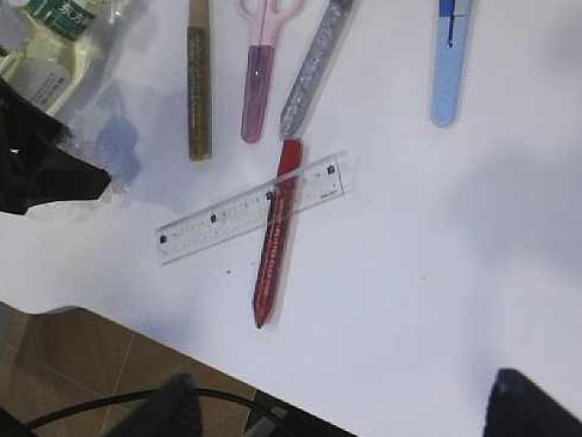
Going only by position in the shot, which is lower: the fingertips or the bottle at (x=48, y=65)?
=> The fingertips are lower in the shot.
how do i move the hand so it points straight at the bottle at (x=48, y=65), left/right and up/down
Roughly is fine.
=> 216 mm to the left and 24 mm up.
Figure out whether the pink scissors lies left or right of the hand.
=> I'm going with left.
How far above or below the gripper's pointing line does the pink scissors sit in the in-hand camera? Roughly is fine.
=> A correction of 57 mm up.
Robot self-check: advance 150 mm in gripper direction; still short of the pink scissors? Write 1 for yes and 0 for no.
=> 1
